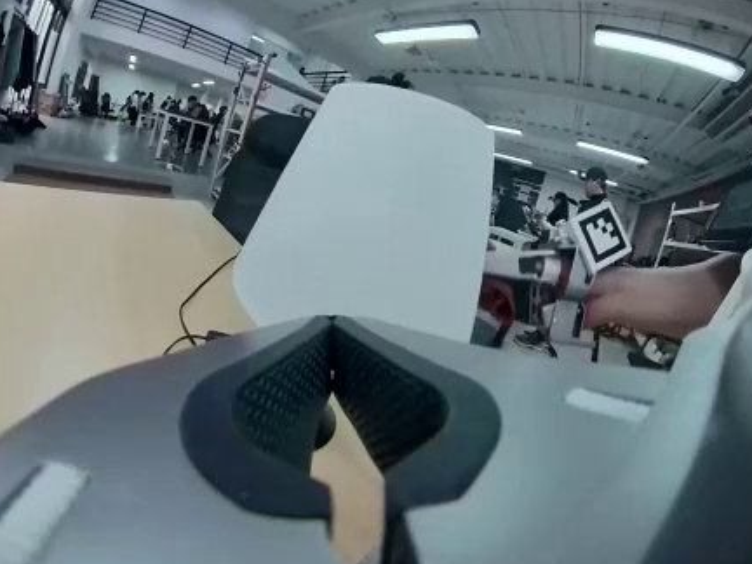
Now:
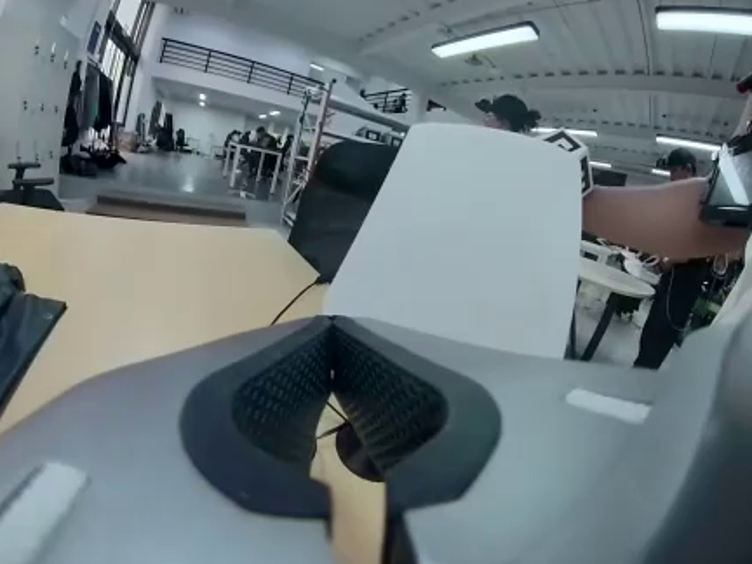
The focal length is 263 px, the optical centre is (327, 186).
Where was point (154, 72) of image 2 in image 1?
[83, 28]
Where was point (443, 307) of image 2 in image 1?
[346, 272]
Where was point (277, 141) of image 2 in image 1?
[209, 112]
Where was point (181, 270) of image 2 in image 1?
[98, 243]
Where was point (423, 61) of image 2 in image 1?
[365, 45]
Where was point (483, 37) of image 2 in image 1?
[425, 29]
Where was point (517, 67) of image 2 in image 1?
[455, 62]
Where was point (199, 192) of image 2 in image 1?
[122, 162]
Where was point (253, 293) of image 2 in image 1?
[173, 267]
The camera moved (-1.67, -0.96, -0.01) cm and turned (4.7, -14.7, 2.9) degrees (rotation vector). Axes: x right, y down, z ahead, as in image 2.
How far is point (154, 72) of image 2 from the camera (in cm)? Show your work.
In image 1: (83, 28)
Lens distortion: too large to triangulate
Estimated depth ~ 399.6 cm
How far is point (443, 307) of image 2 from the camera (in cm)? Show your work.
In image 1: (346, 272)
Lens distortion: too large to triangulate
Estimated depth ~ 15.2 cm
